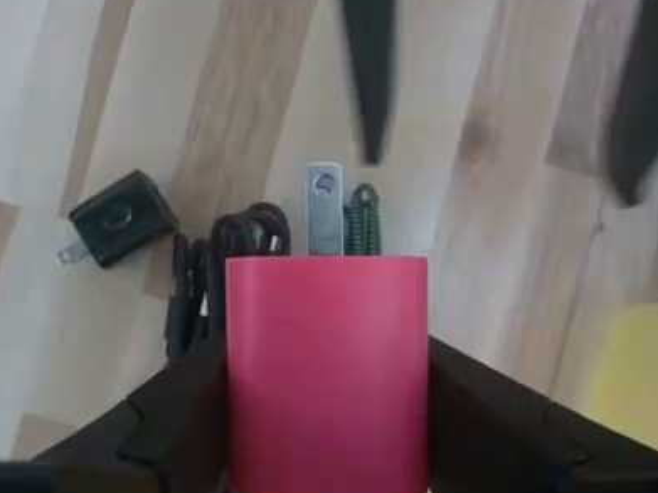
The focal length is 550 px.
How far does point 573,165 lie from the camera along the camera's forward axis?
0.290 meters

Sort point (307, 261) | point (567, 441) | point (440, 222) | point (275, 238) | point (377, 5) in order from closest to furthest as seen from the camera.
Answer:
1. point (567, 441)
2. point (307, 261)
3. point (377, 5)
4. point (275, 238)
5. point (440, 222)

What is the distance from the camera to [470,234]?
0.284m

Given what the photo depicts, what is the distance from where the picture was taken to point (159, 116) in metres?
0.273

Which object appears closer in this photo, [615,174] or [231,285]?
[231,285]

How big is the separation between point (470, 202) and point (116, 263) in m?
0.181

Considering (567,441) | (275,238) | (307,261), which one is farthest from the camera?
(275,238)

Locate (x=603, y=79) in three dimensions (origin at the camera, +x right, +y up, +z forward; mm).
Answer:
(137, 84, 293)

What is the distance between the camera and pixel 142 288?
0.269 meters

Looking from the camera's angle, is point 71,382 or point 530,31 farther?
point 530,31

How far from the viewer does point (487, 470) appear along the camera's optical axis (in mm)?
75

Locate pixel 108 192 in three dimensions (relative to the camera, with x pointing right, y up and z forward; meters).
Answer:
(-0.100, 0.024, 0.239)

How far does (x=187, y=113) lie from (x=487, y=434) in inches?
9.38

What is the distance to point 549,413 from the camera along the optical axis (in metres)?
0.075

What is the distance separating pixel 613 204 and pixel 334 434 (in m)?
0.254

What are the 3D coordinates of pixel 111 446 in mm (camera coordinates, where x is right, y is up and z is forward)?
(-25, -23, 59)

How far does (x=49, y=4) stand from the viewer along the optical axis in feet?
0.886

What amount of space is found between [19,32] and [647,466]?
314 mm

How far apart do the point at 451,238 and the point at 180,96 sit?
0.155 m

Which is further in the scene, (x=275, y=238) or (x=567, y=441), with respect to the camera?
(x=275, y=238)

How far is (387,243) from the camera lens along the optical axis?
0.280m

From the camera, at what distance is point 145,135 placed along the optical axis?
0.892 ft

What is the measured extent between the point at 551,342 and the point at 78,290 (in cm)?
24.0
